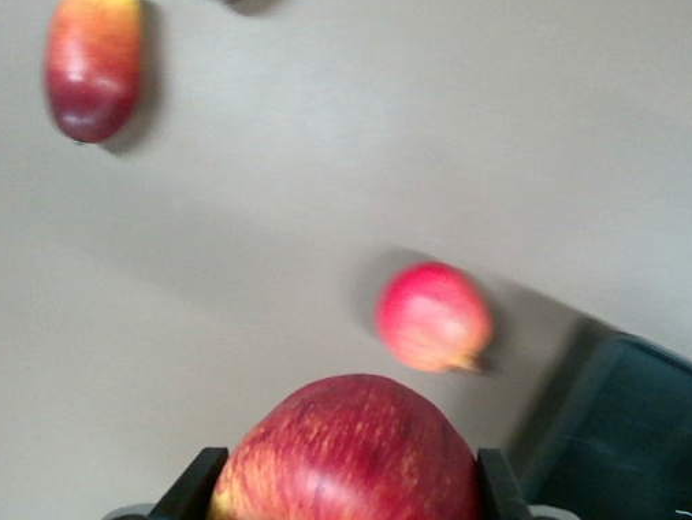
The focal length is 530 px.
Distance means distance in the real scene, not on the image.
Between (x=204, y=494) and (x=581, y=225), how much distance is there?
343mm

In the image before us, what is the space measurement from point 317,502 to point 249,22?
1.312 feet

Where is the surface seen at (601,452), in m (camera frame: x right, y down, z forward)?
(0.204, 0.154, 0.402)

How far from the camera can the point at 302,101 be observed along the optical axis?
1.392 ft

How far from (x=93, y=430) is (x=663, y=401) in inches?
19.55

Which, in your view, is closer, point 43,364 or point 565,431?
point 565,431

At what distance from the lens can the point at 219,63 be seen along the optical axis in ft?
1.43

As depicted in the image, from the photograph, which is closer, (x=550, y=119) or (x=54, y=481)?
(x=550, y=119)

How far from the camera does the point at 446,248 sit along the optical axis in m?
0.41

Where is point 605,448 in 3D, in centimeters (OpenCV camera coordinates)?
(20.7, 15.0, 40.1)

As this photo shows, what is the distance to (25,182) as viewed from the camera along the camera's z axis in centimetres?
48.4

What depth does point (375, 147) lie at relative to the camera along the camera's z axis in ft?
1.37

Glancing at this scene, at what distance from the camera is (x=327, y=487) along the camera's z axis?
4.38 inches

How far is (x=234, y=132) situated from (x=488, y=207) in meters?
0.21

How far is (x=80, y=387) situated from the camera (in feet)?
1.64

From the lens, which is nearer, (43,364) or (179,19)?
(179,19)

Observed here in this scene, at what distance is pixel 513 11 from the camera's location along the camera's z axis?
1.262 ft

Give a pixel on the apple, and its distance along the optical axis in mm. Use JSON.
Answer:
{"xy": [346, 491], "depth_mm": 110}
